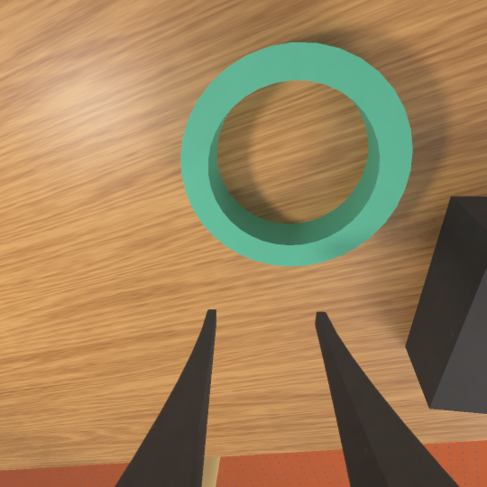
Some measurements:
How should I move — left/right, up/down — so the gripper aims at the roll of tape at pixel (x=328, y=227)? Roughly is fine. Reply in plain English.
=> Slide 3 centimeters to the right and 1 centimeter up.
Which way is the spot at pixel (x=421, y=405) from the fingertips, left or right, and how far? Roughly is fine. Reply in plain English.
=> It's 13 centimeters to the right.
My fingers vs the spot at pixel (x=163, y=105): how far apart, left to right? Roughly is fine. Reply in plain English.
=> Just about 5 centimeters to the left.
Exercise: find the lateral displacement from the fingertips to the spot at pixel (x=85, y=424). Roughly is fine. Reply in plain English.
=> 16 centimeters to the left, roughly.
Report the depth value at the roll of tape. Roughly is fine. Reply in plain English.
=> I'd say 17 centimeters.
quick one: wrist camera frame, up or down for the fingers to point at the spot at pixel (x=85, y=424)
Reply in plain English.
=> Shift down, then it points at the spot at pixel (x=85, y=424).
